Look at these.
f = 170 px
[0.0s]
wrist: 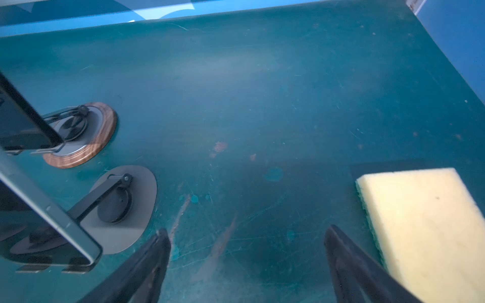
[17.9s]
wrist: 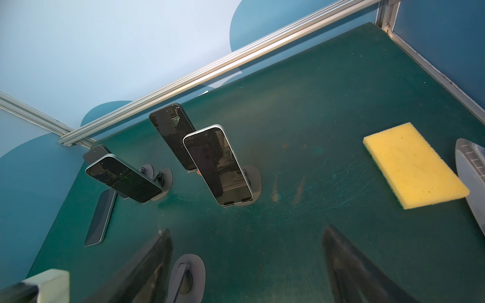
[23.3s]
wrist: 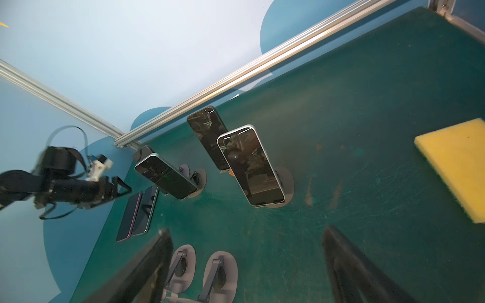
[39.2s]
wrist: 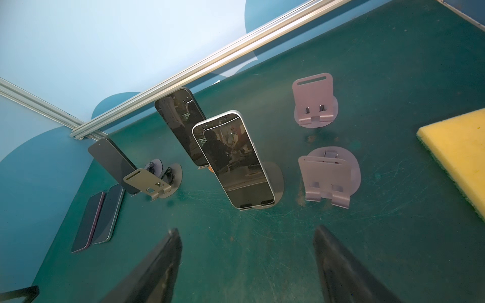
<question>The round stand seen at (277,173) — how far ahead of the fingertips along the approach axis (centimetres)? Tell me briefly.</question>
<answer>Approx. 19.5 centimetres.</answer>
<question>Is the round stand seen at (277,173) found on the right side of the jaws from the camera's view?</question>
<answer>Yep</answer>
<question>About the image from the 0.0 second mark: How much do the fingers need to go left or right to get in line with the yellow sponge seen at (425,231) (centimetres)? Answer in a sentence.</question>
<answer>That's 13.4 centimetres right.</answer>
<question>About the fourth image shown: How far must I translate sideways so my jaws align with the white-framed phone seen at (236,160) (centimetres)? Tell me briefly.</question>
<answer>Looks like 0.8 centimetres left.</answer>
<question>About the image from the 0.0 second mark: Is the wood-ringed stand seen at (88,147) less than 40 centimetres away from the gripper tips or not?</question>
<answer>Yep</answer>
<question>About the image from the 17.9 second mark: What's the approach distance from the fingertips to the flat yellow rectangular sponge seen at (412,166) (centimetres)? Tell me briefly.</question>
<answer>Around 14.4 centimetres to go.</answer>
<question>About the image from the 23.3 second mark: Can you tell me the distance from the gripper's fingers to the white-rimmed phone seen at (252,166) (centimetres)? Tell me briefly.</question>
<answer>About 19.3 centimetres.</answer>
